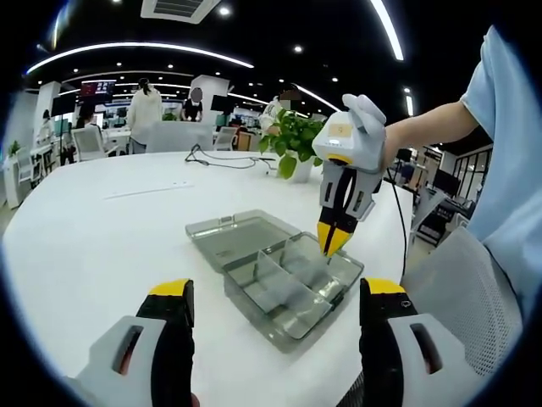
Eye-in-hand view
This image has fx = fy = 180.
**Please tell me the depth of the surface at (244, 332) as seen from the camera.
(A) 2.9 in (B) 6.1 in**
(B) 6.1 in

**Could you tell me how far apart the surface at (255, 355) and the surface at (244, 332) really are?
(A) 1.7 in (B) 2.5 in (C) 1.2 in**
(C) 1.2 in

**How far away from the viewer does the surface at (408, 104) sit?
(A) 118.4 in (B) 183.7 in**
(A) 118.4 in

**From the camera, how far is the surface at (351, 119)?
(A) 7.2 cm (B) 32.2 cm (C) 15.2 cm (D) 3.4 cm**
(C) 15.2 cm

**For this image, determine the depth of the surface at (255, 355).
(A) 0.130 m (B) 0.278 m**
(A) 0.130 m

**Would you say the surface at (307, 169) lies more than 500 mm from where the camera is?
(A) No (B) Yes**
(B) Yes

